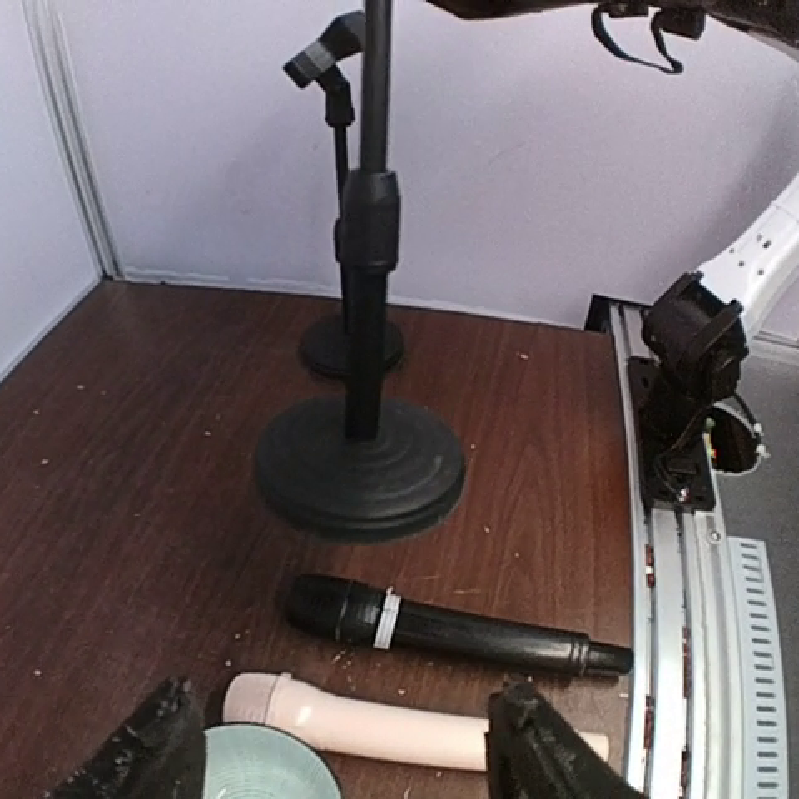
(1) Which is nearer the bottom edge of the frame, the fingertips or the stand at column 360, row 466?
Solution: The fingertips.
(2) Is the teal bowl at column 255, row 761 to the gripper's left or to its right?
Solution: Left.
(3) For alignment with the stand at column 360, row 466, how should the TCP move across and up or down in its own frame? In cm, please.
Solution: Right 0.7 centimetres, down 4.7 centimetres.
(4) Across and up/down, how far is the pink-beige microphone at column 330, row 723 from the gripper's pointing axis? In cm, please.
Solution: Left 0.8 centimetres, down 19.4 centimetres.
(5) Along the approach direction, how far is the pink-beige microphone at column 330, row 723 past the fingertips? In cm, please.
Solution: About 12.9 centimetres.
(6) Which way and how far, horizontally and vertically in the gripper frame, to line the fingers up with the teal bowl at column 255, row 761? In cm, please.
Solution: Left 5.0 centimetres, down 20.7 centimetres.
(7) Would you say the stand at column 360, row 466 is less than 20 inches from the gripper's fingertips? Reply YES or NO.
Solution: YES.
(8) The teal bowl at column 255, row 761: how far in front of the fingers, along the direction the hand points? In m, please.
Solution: About 0.108 metres.
